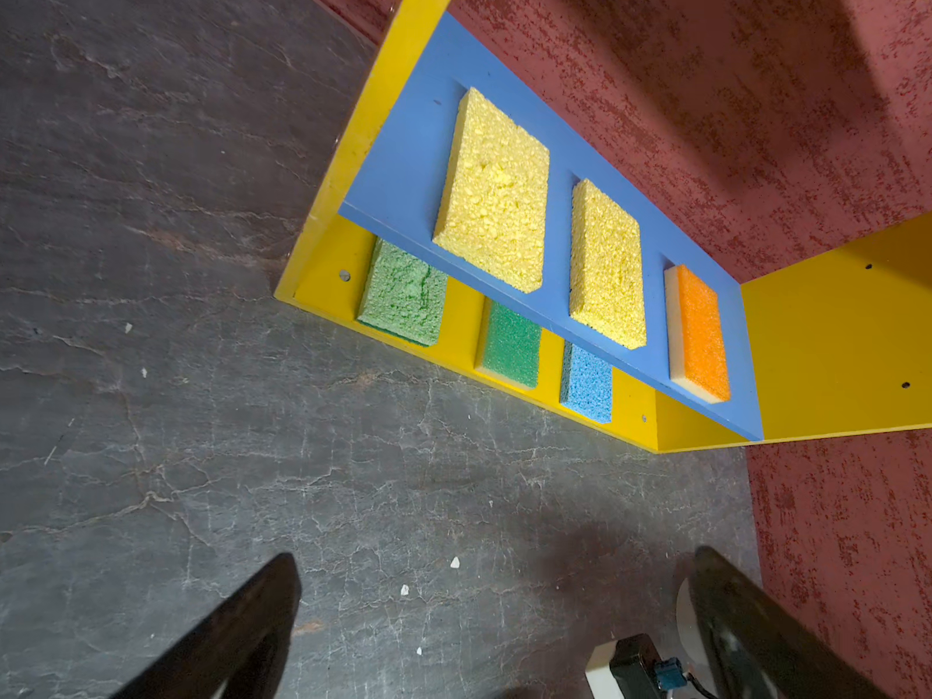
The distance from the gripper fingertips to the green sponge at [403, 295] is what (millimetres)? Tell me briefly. About 281 millimeters straight-line.
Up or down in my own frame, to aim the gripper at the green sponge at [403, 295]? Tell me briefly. Move down.
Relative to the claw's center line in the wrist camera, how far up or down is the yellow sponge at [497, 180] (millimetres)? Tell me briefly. Move 62 millimeters up.
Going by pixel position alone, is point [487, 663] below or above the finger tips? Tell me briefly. Point [487, 663] appears below the finger tips in the frame.
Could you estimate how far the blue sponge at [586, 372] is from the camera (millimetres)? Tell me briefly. 478 millimeters from the camera.
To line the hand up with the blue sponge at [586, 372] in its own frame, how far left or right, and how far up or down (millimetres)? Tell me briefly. Move the gripper 117 millimeters right and 152 millimeters down.
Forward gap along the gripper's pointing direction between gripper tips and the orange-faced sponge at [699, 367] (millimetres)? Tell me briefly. About 249 millimeters.
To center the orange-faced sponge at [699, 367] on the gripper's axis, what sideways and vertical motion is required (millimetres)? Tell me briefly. Shift 190 millimeters right and 89 millimeters down.
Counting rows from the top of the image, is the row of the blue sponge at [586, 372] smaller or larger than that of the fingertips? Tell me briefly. The row number is smaller for the blue sponge at [586, 372].
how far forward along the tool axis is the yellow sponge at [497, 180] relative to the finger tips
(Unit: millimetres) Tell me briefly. 224 millimeters along the approach axis.
